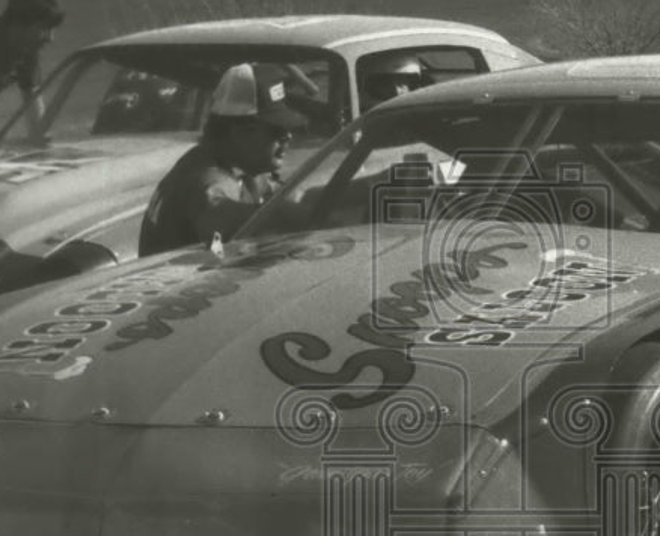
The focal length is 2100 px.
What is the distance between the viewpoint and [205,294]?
189 inches

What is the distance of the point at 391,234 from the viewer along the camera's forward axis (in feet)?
16.6

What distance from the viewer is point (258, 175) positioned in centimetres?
625

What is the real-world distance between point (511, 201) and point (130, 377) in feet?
3.81

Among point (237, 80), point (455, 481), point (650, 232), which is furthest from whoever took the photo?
point (237, 80)

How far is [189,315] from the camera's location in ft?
15.3

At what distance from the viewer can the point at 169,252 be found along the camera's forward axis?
5.55 meters

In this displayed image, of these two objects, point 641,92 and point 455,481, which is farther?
point 641,92

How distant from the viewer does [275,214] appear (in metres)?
5.48

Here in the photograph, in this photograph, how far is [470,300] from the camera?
4622 millimetres

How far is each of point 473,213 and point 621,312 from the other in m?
0.68

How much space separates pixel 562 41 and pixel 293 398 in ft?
7.24

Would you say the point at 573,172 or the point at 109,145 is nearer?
the point at 573,172

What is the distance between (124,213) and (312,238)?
1.67 metres

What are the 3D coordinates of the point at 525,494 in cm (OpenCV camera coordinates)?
(39, 45, 415)

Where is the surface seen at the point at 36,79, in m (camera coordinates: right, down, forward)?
(-0.97, -0.63, 7.07)

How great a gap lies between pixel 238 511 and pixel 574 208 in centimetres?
134

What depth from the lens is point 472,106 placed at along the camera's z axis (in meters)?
5.42

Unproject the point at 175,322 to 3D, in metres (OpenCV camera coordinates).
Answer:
(-0.34, 0.12, 4.63)

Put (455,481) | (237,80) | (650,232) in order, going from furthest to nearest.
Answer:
(237,80), (650,232), (455,481)

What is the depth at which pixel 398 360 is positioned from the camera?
4348 mm

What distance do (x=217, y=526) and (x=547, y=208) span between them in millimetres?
1347
